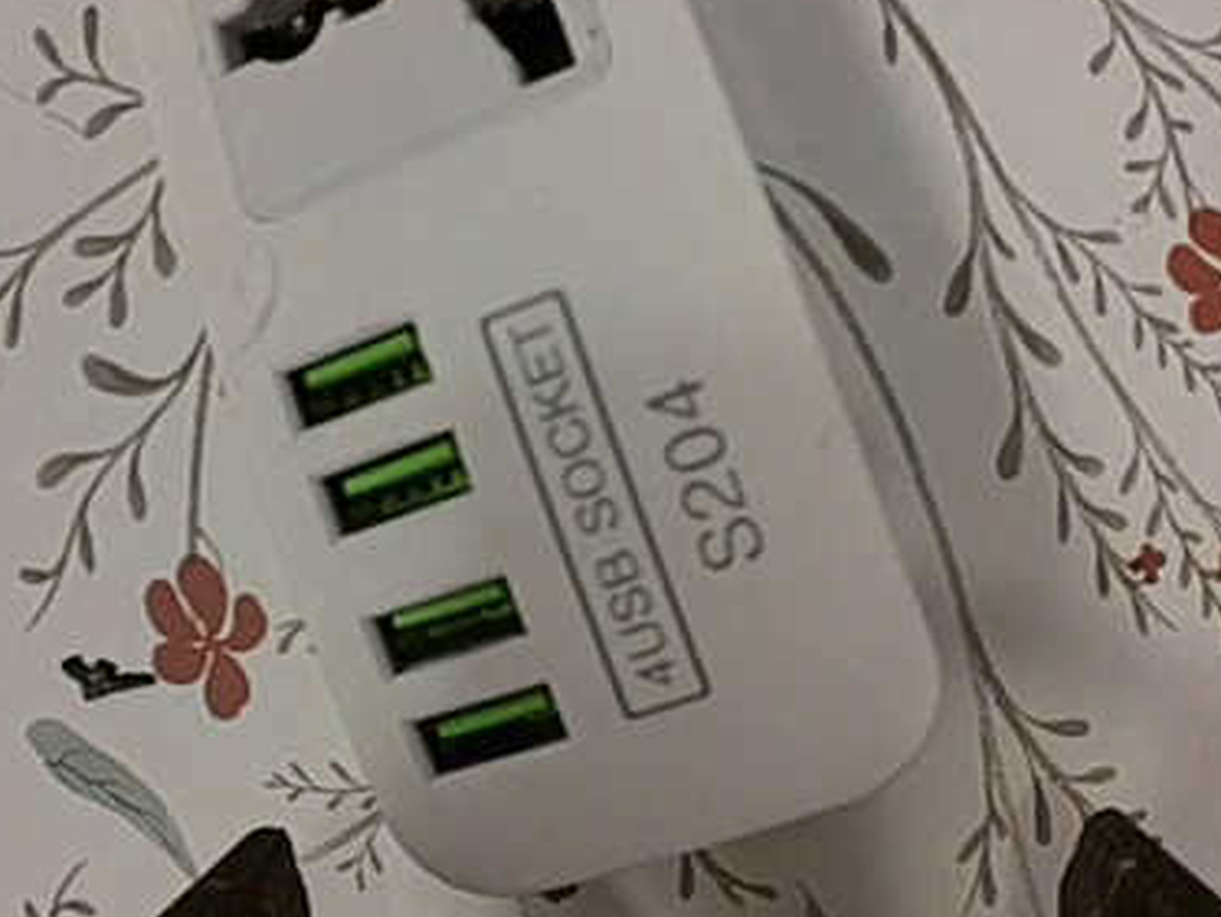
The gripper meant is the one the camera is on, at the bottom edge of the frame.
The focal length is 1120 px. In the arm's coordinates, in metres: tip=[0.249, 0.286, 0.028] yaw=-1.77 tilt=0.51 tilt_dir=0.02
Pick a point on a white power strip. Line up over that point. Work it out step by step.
White power strip: at (545, 433)
Spot straight below the gripper: (704, 809)
Error right in the picture: about -0.009 m
Error up in the picture: about 0.043 m
Picture right, in the arm's axes = (cos(yaw), sin(yaw)) = (cos(-1.77), sin(-1.77)) = (-0.198, -0.980)
Picture up, in the arm's axes = (-sin(yaw), cos(yaw)) = (0.980, -0.198)
Move = error right * picture right + error up * picture up = -0.009 * (-0.198, -0.980) + 0.043 * (0.980, -0.198) = (0.044, 0.000) m
Goal = tip + move = (0.249, 0.286) + (0.044, 0.000) = (0.293, 0.286) m
Length of the move = sqrt(0.044^2 + 0.000^2) = 0.044 m
Lined up before moving (within 0.02 m)? 0.044 >= 0.02, so no
